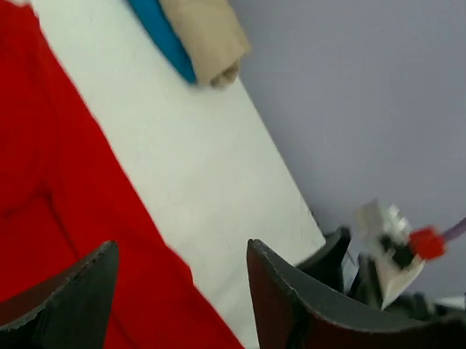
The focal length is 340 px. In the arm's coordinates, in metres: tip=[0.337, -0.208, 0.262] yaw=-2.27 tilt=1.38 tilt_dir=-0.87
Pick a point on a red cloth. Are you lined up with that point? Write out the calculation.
Red cloth: at (11, 176)
Spot straight below the gripper: (12, 306)
Gap right in the picture ≈ -0.031 m
Gap up in the picture ≈ 0.122 m
Picture right, in the arm's axes = (cos(yaw), sin(yaw)) = (cos(-2.27), sin(-2.27)) = (-0.644, -0.765)
Picture up, in the arm's axes = (-sin(yaw), cos(yaw)) = (0.765, -0.644)
Move = gap right × picture right + gap up × picture up = -0.031 × (-0.644, -0.765) + 0.122 × (0.765, -0.644) = (0.113, -0.055) m
Target = tip + move = (0.337, -0.208) + (0.113, -0.055) = (0.450, -0.263) m
Distance to move = √(0.113² + (-0.055)²) = 0.126 m
Lined up (within 0.02 m)? 0.126 ≥ 0.02, so no
